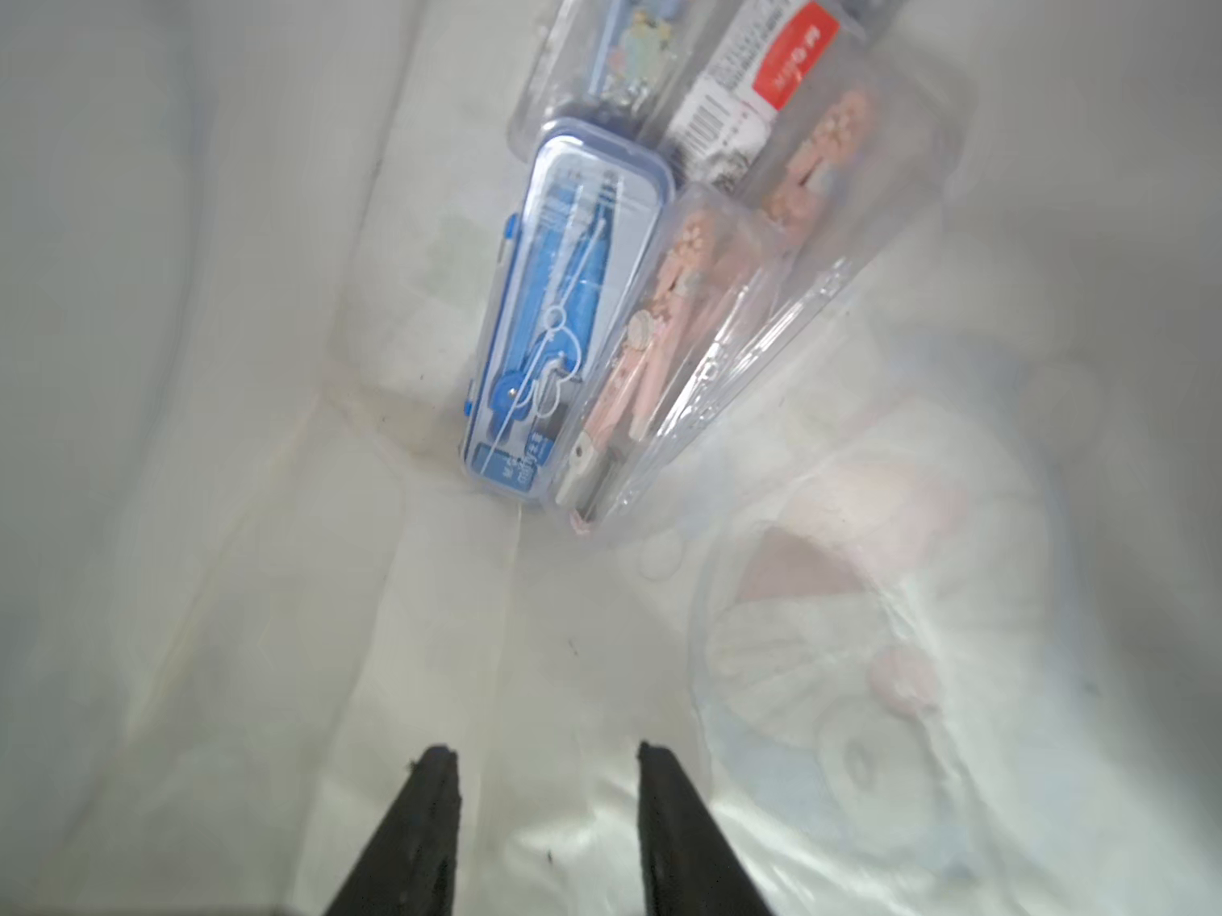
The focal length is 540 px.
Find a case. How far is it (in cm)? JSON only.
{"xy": [599, 186], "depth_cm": 17.4}
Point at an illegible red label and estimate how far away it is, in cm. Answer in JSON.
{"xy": [788, 58], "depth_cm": 15.7}
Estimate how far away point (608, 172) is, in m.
0.171
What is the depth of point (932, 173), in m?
0.157
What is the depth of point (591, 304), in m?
0.198
